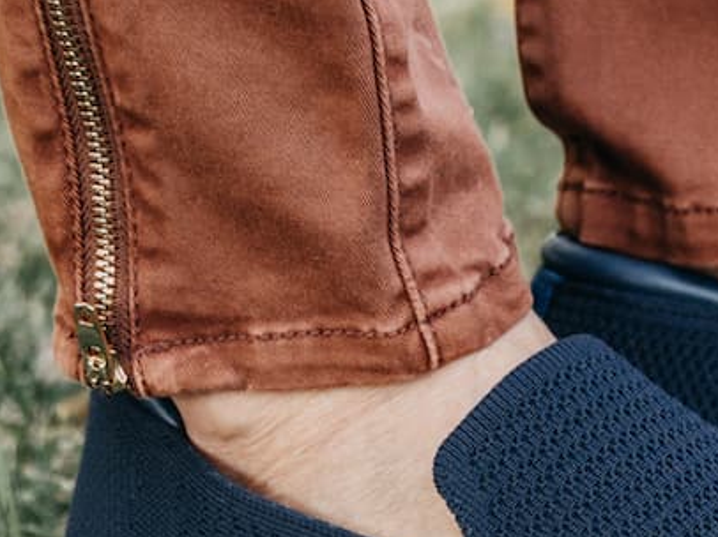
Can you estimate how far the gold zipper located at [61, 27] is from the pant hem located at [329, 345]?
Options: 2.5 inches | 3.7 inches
3.7 inches
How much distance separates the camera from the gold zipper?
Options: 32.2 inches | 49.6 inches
32.2 inches
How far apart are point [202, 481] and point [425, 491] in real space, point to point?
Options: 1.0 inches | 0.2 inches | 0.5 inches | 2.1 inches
2.1 inches
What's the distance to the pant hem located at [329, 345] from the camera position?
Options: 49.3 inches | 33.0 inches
33.0 inches
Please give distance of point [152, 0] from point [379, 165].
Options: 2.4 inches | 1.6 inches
2.4 inches
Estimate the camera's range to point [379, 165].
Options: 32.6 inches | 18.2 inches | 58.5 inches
32.6 inches
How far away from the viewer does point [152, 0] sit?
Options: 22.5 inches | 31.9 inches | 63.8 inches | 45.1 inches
31.9 inches
